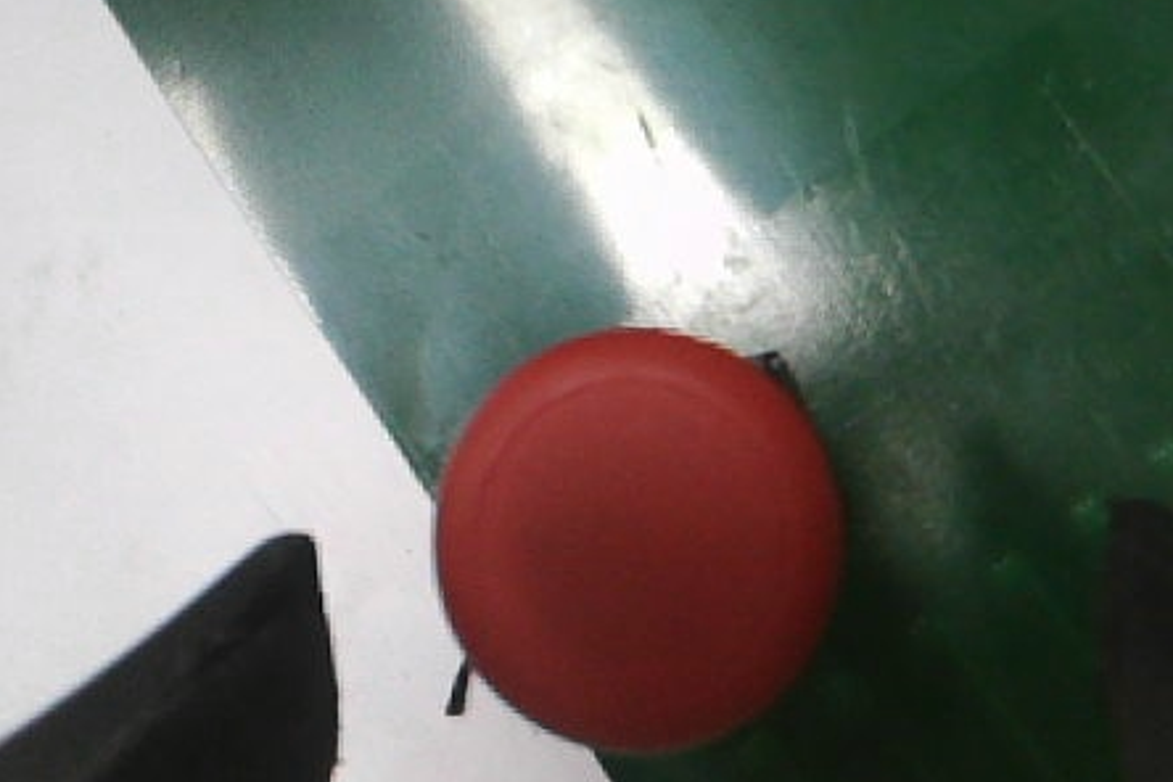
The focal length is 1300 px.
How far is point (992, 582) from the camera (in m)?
0.187
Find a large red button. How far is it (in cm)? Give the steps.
Pixel: (638, 532)
Opposite edges: (639, 331), (639, 748)
Size in pixels = 748 - 331 = 417 px
True size ≈ 3.9 cm
Depth = focal length · true size / size in pixels = 1300 · 3.9 / 417 = 12.2 cm
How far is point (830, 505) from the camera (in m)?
0.125
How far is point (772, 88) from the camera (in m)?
0.197
